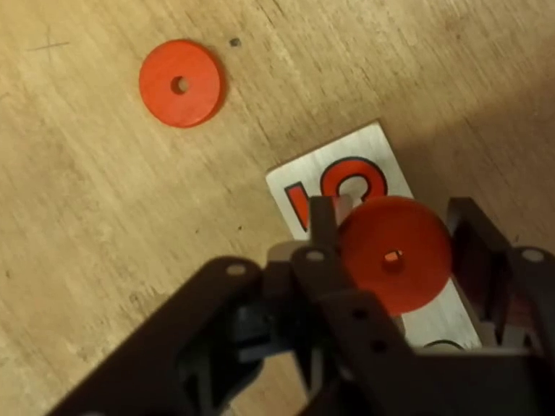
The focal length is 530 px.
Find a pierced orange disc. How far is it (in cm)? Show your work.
Location: (180, 69)
Edge pixels: (180, 40), (180, 126)
Size in the image = 126 - 40 = 86 px
True size ≈ 3.6 cm
Distance from the camera = focal length · true size / size in the image = 530 · 3.6 / 86 = 22.2 cm
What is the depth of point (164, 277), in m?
0.250
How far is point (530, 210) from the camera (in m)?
0.229
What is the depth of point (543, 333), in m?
0.092
